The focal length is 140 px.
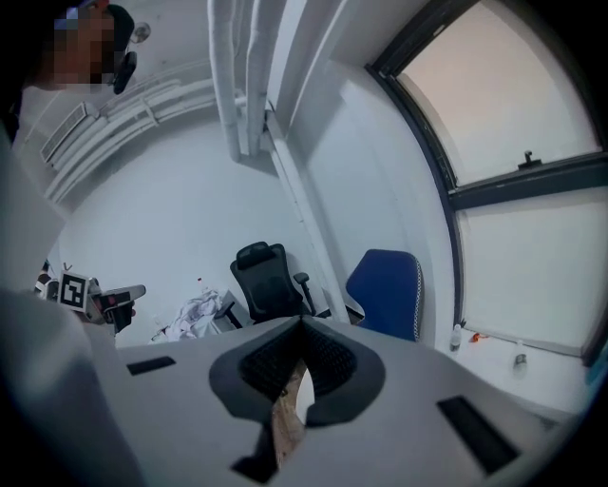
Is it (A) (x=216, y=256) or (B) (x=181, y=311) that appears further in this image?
(A) (x=216, y=256)

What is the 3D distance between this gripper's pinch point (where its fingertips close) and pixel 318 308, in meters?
1.505

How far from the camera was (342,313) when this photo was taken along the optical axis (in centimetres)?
105.1

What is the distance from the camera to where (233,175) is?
126.8 centimetres

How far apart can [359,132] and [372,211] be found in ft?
1.285

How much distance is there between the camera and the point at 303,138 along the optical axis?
969 millimetres

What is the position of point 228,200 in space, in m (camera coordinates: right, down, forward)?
(-0.714, -0.432, 1.249)

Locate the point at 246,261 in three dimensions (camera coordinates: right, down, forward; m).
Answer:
(-0.482, 0.134, 1.168)

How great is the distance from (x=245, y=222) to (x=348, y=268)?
1010mm

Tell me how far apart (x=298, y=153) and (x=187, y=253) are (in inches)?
53.15

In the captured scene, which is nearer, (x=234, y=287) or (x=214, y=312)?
(x=214, y=312)

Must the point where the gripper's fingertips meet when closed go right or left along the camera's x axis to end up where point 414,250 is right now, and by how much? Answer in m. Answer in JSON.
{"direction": "right", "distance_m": 0.487}

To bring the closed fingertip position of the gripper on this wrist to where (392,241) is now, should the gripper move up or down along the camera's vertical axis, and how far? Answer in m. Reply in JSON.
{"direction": "up", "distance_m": 0.074}

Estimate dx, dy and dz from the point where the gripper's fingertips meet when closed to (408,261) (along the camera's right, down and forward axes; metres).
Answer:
(0.331, -0.004, 0.278)

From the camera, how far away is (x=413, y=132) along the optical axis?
47.7 cm

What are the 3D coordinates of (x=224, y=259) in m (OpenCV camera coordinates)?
(-0.721, 0.127, 1.220)

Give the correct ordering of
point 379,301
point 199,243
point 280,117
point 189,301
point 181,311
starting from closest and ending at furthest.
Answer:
point 379,301 → point 181,311 → point 189,301 → point 280,117 → point 199,243

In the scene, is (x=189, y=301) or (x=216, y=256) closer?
(x=189, y=301)

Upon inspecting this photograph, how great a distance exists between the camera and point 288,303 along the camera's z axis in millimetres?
1188

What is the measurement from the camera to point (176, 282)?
105.2cm

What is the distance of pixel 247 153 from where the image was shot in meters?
1.314

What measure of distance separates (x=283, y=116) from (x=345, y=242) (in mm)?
1161

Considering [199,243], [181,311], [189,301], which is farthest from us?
[199,243]

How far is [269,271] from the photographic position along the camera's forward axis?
121.2 centimetres

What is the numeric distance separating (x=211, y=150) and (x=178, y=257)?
44.45 inches

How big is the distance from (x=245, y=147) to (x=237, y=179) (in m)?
0.361

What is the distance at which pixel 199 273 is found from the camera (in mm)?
1135
